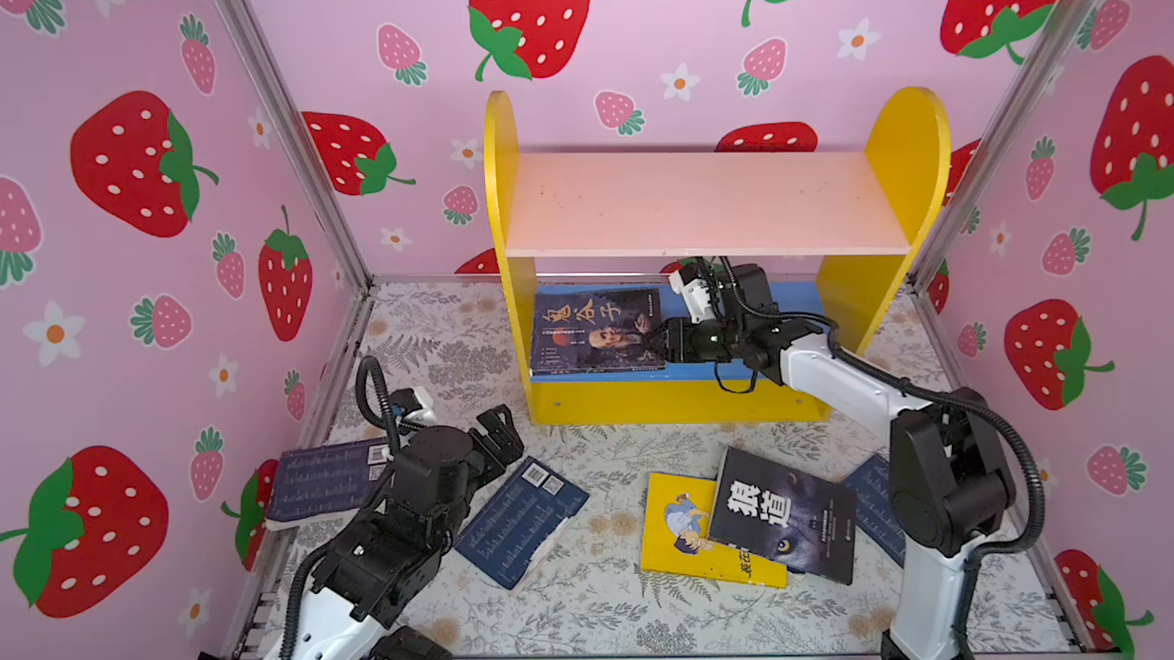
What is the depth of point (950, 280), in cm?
119.2
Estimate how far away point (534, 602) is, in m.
0.835
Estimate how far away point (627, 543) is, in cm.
88.7
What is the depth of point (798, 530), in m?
0.863
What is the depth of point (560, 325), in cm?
94.7
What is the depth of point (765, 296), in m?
0.759
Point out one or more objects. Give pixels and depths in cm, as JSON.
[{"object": "navy blue book", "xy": [535, 503], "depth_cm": 91.9}]
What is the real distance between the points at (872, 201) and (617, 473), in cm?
55.6
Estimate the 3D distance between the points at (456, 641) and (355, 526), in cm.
36.6
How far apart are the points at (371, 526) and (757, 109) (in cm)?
85.5
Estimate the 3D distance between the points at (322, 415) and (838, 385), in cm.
90.8
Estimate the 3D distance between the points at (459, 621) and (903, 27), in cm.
109.5
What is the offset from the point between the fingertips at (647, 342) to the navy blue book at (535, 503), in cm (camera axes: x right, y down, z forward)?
-17.7, 25.2, -0.9
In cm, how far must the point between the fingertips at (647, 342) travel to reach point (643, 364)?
4.3
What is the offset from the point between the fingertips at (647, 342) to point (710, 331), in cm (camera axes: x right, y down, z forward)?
8.2, -1.7, -10.5
